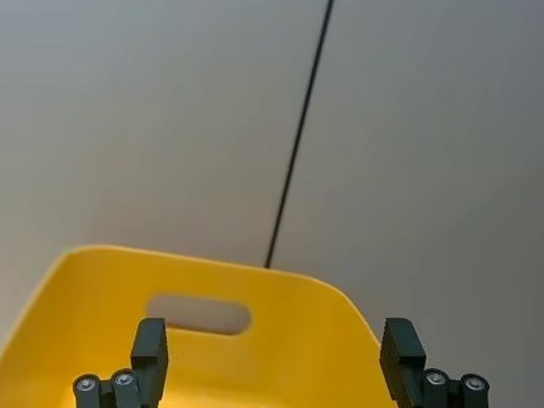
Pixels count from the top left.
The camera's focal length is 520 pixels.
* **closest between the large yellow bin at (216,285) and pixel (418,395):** Pixel (418,395).
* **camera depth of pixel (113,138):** 13.8 inches.
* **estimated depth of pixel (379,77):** 14.5 inches.
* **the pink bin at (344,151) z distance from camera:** Can't see any pink bin.
